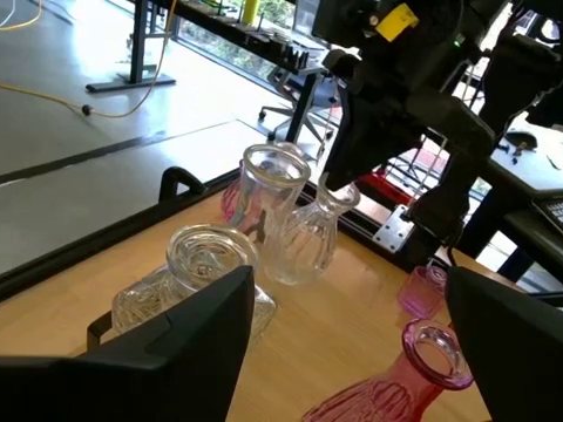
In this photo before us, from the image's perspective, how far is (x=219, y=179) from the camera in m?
0.702

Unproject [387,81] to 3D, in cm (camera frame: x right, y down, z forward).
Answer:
(7.8, -9.4, 27.1)

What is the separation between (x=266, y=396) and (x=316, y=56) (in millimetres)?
2009

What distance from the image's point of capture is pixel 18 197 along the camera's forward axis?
5.481 ft

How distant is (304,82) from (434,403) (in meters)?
2.052

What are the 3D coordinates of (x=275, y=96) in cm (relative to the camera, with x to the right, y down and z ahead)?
(-5.1, -104.9, 350.8)

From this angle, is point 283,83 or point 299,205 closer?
point 299,205

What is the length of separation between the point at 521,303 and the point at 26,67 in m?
3.152

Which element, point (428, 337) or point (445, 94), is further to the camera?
point (445, 94)

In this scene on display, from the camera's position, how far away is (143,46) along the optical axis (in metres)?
2.657

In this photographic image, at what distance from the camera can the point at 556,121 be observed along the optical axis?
0.830m

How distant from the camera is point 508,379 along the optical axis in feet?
0.241

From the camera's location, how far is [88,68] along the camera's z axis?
2826mm

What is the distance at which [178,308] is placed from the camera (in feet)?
0.257

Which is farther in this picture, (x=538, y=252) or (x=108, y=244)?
(x=538, y=252)

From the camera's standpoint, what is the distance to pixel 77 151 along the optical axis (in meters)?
2.036

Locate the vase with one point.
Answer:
(313, 235)

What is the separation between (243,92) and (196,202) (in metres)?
2.922
